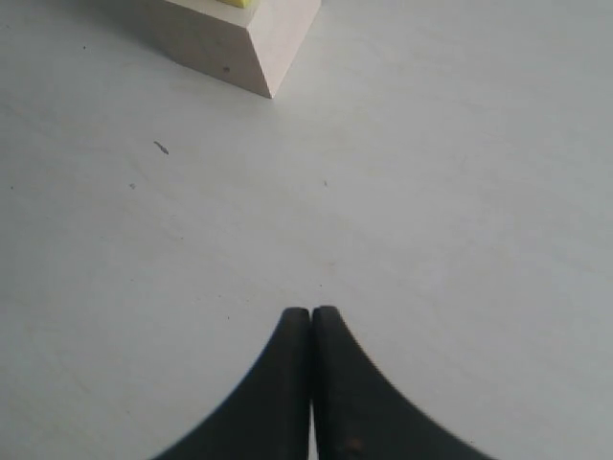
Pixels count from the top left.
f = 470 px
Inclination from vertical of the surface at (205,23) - 1°
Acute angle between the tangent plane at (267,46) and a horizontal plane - 89°
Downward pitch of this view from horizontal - 77°
